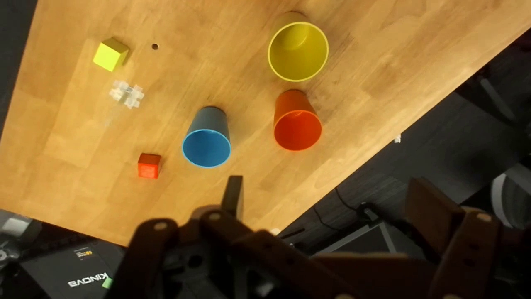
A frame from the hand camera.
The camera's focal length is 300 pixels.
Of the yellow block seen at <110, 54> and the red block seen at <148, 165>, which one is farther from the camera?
red block
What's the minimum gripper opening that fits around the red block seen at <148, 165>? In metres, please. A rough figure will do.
0.04
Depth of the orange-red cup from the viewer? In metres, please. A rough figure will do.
0.51
